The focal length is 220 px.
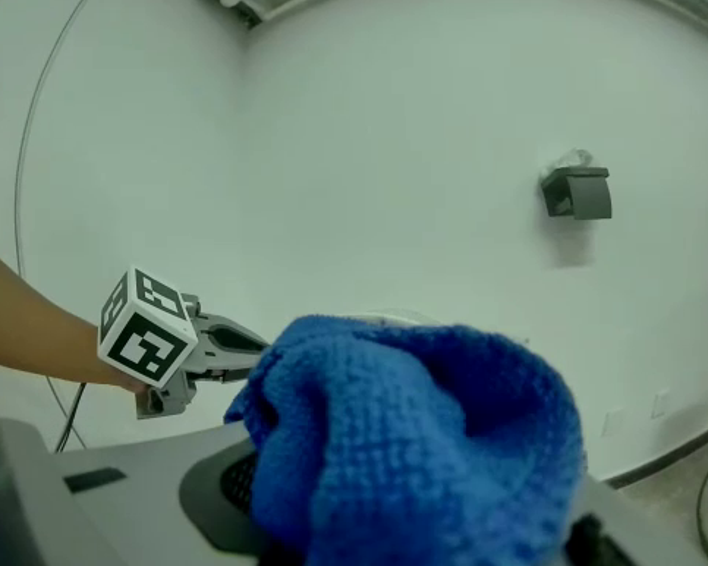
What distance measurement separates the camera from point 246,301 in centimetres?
76.0

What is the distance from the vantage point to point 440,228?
0.600 m

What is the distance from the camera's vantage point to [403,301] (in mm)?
632

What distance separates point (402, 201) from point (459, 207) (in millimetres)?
162

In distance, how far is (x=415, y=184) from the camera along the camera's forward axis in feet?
2.033

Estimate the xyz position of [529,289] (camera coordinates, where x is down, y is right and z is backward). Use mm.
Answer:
(11, 477, -522)

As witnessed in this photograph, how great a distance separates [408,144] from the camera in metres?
0.621

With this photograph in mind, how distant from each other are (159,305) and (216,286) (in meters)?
0.576

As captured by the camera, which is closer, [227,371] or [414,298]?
[227,371]

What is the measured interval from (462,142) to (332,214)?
1.493ft

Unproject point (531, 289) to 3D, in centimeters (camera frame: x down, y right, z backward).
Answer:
(1.1, 48.2, -52.1)

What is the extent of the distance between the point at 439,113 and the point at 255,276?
2.751ft

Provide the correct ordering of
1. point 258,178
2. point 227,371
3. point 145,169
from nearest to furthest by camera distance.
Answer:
point 227,371
point 145,169
point 258,178

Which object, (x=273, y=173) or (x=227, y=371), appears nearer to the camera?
(x=227, y=371)

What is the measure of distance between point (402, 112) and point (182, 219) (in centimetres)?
76.0

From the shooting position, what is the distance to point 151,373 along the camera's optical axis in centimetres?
13.7

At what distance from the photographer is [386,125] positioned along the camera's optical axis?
639mm

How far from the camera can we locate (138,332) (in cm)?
12.2

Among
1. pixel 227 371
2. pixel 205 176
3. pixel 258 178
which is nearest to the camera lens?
pixel 227 371

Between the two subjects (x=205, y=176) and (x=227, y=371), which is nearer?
(x=227, y=371)

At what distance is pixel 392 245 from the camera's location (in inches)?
25.32

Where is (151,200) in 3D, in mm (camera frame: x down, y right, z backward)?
(-240, -546, -452)

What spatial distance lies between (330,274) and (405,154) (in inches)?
17.29
